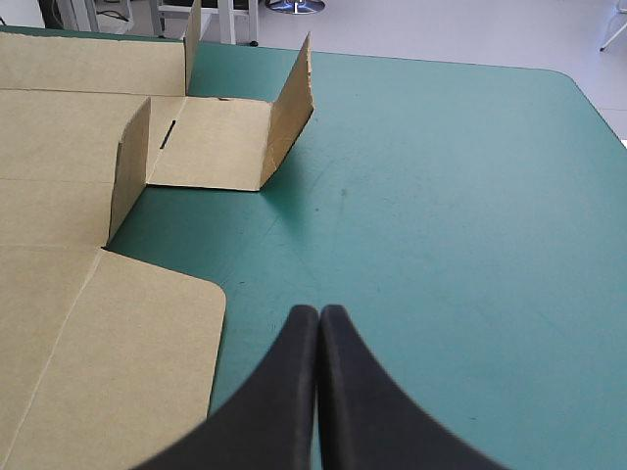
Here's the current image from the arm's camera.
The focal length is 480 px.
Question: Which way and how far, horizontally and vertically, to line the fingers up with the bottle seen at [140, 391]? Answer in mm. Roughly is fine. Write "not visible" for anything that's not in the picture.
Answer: not visible

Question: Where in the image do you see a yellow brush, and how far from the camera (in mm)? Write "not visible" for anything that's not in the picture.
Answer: not visible

